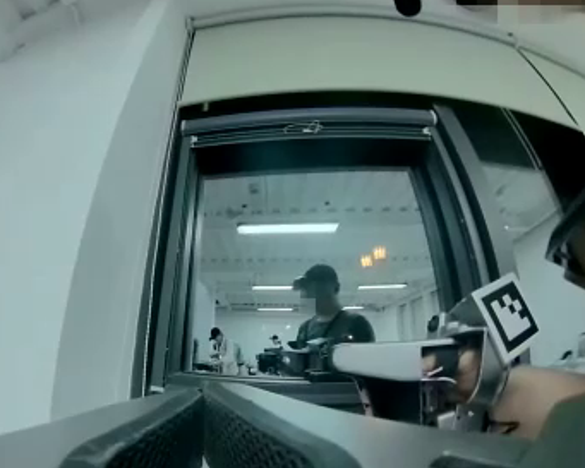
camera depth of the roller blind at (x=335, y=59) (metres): 0.88
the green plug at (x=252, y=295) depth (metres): Not in the image
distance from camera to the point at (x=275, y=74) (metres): 0.82
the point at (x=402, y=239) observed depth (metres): 3.66
